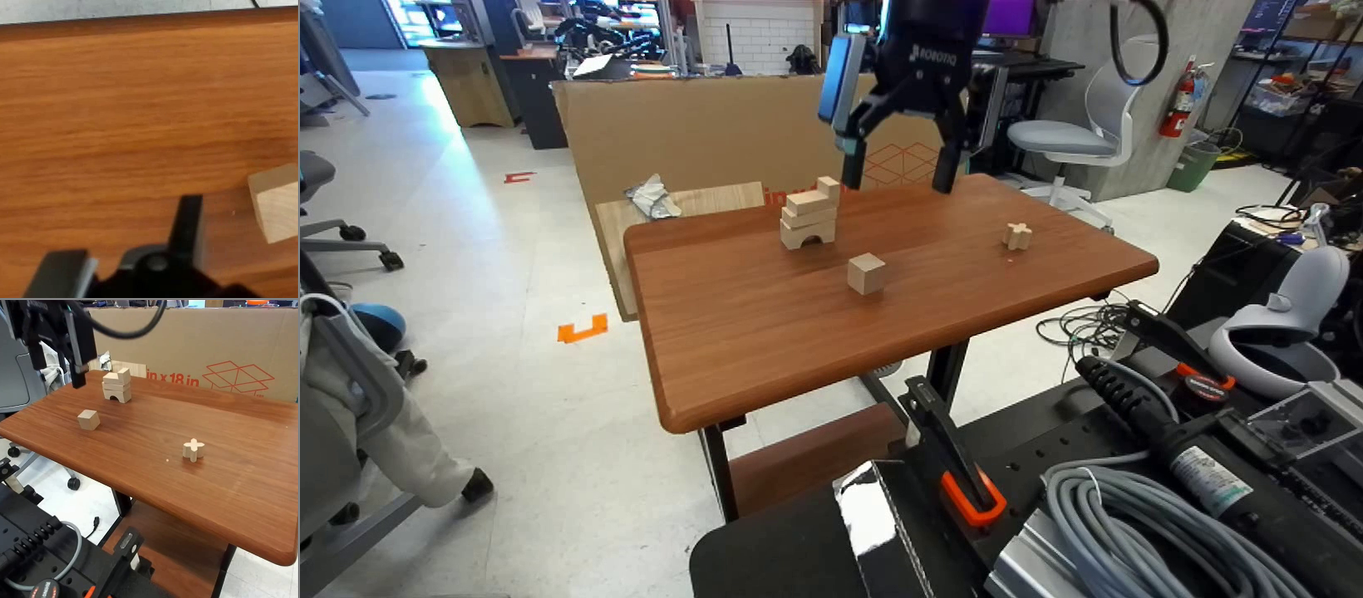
How much more depth does the table at <94, 87> have than the block at <288, 209>? Measure in cm. Round it.
The front-to-back separation from the block at <288, 209> back to the table at <94, 87> is 6 centimetres.
How far is the spot at <61, 73> from me, looking through this camera? Measure in cm. Round it.
From where the picture was taken, the spot at <61, 73> is about 27 centimetres away.
the depth at the spot at <110, 281>? Measure in cm. Round it.
From where the picture was taken, the spot at <110, 281> is about 12 centimetres away.
Checking: how far is the spot at <289, 215> from my camera right now? Measure in cm. Round it.
The camera sees the spot at <289, 215> at a depth of 21 centimetres.
Estimate how far from the lens the spot at <168, 115> is. Measure in cm. Round it.
The depth at the spot at <168, 115> is 27 centimetres.
